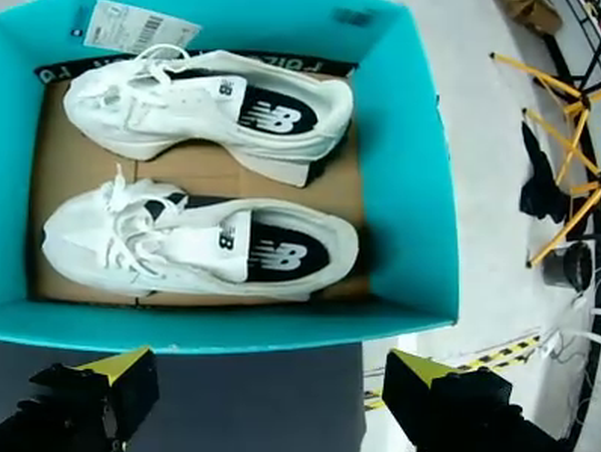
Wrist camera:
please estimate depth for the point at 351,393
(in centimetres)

Depth: 34.6 cm.

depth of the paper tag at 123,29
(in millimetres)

That's 234 mm.

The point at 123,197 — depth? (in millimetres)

Its depth is about 223 mm.

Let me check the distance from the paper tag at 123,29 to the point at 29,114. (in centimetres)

roughly 15.0 cm

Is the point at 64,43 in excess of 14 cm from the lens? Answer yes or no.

Yes.

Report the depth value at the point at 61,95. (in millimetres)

Estimated at 287 mm.

